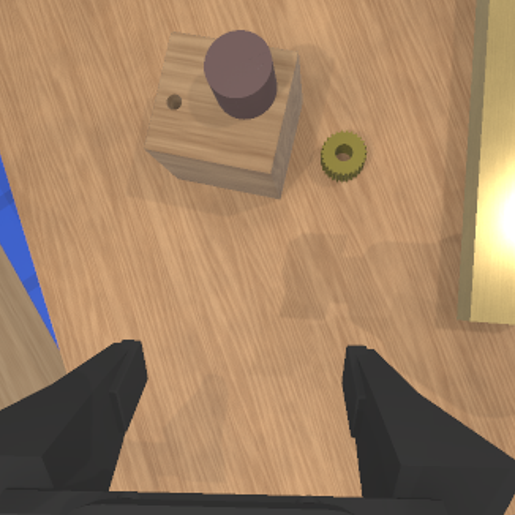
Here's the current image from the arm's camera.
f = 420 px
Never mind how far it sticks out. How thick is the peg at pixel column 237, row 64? 3.2 cm
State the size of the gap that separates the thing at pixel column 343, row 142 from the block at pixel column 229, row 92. 1.9 cm
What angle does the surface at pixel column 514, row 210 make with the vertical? 90 degrees
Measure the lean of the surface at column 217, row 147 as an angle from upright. 90 degrees
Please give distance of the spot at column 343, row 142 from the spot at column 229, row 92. 8.1 cm
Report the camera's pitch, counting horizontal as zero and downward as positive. 79 degrees
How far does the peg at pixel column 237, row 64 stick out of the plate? 2.2 cm
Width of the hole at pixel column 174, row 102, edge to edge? 0.8 cm
